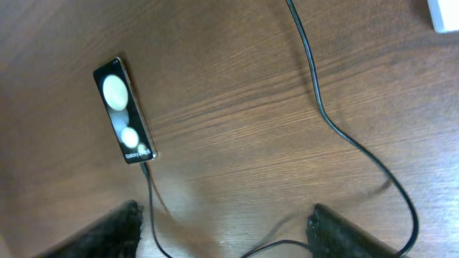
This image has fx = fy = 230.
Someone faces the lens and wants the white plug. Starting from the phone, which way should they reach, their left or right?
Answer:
Left
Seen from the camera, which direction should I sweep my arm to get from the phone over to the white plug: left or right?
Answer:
Right
